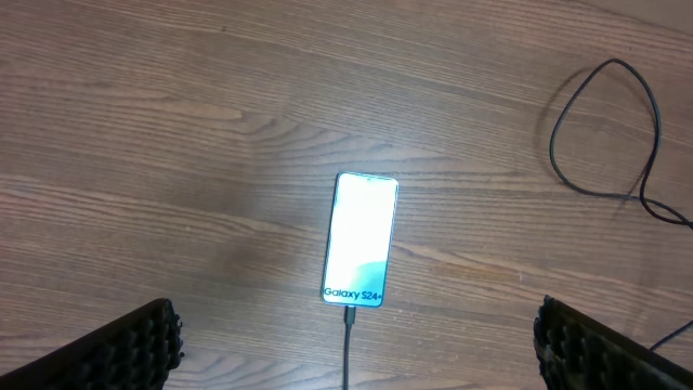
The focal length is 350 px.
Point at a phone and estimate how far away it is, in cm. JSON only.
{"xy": [362, 225], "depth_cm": 42.6}
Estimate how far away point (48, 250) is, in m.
0.380
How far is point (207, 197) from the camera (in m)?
0.407
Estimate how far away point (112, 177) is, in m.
0.391
